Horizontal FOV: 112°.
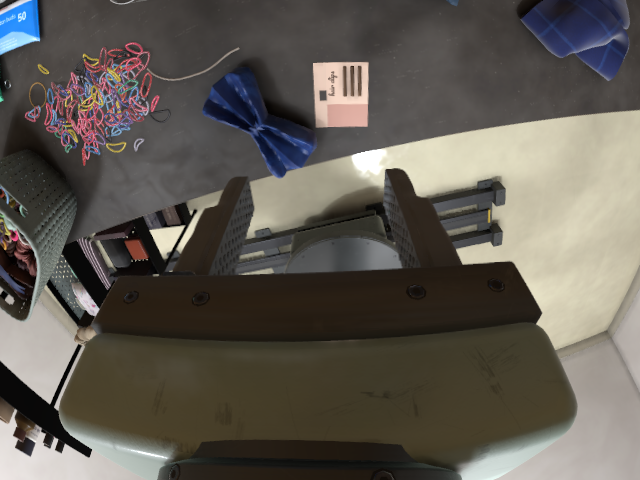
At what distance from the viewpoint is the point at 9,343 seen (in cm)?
113.4

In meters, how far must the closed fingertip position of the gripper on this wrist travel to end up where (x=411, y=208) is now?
0.055

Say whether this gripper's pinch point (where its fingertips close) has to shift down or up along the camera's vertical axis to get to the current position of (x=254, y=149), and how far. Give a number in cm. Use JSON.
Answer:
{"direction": "up", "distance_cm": 5.5}

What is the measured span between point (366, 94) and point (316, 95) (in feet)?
0.135

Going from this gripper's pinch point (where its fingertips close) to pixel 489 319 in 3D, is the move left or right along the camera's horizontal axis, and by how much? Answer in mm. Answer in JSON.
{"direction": "right", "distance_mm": 38}

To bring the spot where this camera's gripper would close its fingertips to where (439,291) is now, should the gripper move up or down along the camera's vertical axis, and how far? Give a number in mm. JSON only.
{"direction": "down", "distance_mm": 37}

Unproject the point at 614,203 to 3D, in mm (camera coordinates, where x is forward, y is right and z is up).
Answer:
(1076, 1369, 170)

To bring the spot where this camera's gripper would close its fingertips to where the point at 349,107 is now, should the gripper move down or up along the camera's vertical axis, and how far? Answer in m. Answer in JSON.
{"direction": "up", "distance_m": 0.085}

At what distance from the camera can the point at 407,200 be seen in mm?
127

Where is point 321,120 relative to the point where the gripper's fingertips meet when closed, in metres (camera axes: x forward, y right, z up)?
(0.101, 0.003, 0.075)

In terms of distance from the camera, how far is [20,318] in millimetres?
306

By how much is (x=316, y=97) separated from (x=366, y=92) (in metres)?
0.041

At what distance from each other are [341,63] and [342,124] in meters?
0.053

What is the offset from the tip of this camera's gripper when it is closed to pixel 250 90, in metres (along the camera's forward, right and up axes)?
(0.066, -0.052, 0.089)

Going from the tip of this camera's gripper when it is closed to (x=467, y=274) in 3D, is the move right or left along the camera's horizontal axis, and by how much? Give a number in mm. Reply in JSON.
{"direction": "right", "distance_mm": 38}

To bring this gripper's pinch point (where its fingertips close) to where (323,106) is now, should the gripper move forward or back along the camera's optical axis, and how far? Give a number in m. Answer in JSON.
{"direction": "forward", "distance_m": 0.094}

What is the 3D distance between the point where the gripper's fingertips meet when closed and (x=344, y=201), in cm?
96.8

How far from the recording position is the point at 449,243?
105mm

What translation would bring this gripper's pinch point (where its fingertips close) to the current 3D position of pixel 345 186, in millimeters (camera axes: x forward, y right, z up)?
(923, 87, 154)

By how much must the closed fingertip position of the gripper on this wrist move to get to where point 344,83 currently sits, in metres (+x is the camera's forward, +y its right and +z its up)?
(0.080, 0.021, 0.100)
